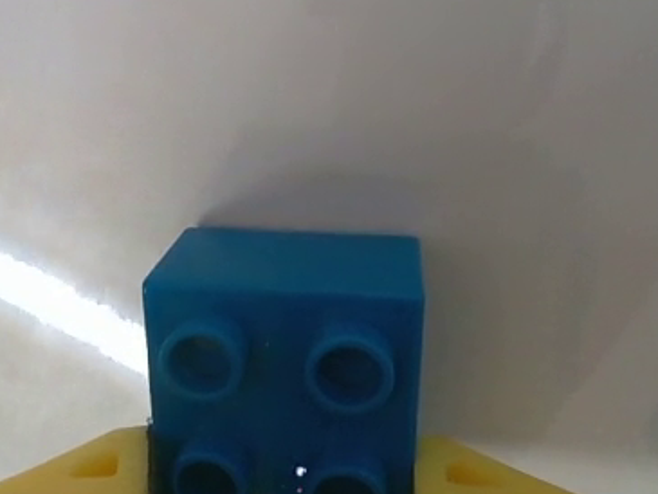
What is the range offset of pixel (485, 294) behind pixel (383, 388) (mm)? Spell it out. Answer: Twenty-one millimetres
Checking: how far is pixel (570, 428) from my camera right now (mm)? Spell it out. Answer: One hundred one millimetres
I'm wondering how far pixel (27, 307) is from the long blue lego brick near (282, 383). Report lengths in mm. Spell it out. Answer: Forty-eight millimetres
I want to know how far the long blue lego brick near (282, 383) is from the camera. Report lengths in mm. Spell it out. Answer: Seventy-nine millimetres
Compute the depth of pixel (208, 311) in camera coordinates. Report lengths in mm. Spell it out. Answer: Seventy-seven millimetres
What depth would a depth sensor at the camera report for pixel (179, 329) (mm)? Spell it out. Answer: Seventy-six millimetres
how far away is pixel (642, 182) from pixel (570, 428)
Report lengths in mm. Spell it out. Answer: Thirty-five millimetres
What's the straight distance from pixel (485, 294) over to pixel (179, 329) (mm)? Spell it out. Answer: Forty-two millimetres
